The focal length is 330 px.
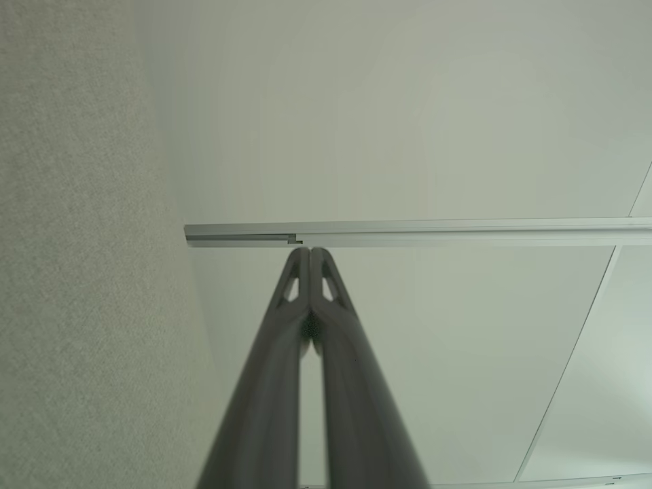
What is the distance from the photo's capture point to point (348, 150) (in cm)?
63.0

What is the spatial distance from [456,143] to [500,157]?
0.089 meters

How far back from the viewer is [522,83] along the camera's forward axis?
1.857 ft

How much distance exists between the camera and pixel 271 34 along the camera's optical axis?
56.3cm

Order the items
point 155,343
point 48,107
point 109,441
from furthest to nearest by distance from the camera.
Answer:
point 155,343 > point 109,441 > point 48,107

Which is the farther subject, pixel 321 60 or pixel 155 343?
pixel 321 60

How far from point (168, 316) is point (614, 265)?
2.899 ft

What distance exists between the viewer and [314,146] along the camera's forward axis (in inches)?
25.23

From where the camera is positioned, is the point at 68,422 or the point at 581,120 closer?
the point at 68,422

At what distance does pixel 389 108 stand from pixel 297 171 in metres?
0.209

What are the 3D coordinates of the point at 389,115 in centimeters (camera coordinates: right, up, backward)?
(11.5, 23.3, -59.6)

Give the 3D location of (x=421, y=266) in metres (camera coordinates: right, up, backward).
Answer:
(0.206, -0.047, -0.726)

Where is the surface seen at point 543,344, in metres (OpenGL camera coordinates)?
(0.532, -0.245, -0.822)

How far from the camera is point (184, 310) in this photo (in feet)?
1.203

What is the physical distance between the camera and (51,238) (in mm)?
186

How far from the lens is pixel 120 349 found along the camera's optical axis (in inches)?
9.76

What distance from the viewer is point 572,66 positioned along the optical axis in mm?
552

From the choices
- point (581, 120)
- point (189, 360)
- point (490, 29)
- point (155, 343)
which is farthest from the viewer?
point (581, 120)

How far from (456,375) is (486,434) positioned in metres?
0.260

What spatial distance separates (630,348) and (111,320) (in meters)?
1.094

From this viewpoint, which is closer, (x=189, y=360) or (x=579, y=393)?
(x=189, y=360)

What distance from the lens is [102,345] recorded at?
0.227m

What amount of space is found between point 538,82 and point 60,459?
2.509ft
